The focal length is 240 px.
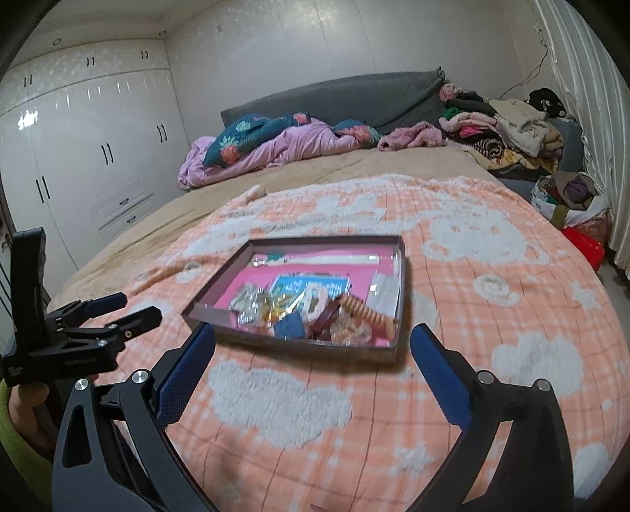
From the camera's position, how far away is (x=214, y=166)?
1.515 metres

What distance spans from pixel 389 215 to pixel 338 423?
1.536ft

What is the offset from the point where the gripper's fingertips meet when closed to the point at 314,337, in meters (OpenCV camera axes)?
(0.000, 0.054, 0.140)

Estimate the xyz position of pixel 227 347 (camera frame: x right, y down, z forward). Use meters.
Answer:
(-0.117, 0.121, 0.301)

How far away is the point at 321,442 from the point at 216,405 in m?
0.130

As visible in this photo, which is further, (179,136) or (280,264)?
(179,136)

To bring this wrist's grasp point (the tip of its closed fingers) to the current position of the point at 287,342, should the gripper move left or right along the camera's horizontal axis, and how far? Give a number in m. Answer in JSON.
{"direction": "left", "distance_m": 0.029}

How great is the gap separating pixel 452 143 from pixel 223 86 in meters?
2.361

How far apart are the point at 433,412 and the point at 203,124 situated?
10.320ft

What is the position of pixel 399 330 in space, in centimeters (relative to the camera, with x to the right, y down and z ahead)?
(8.9, 7.4, 23.2)

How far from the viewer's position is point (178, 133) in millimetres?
2384

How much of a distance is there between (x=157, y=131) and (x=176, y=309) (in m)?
2.759

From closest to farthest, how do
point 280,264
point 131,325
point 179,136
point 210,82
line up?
point 131,325 < point 280,264 < point 210,82 < point 179,136

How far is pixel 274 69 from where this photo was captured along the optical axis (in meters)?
1.842

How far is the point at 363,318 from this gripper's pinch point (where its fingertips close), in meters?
0.149

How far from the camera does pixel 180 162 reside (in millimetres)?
2472

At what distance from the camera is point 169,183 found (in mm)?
2347

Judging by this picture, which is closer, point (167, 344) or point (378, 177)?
point (167, 344)

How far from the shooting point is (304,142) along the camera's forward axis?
1434 millimetres

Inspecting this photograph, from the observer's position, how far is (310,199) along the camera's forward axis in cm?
75.2

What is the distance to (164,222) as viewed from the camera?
101.1 cm

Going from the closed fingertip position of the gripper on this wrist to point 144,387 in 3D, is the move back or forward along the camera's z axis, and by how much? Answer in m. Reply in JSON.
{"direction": "back", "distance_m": 0.071}

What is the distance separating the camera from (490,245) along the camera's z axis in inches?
14.00

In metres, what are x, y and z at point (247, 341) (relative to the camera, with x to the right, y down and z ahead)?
(-0.082, 0.103, 0.282)

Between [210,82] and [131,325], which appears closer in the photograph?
[131,325]

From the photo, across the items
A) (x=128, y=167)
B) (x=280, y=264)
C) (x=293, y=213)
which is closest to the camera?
(x=280, y=264)

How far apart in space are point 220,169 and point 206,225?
3.244ft
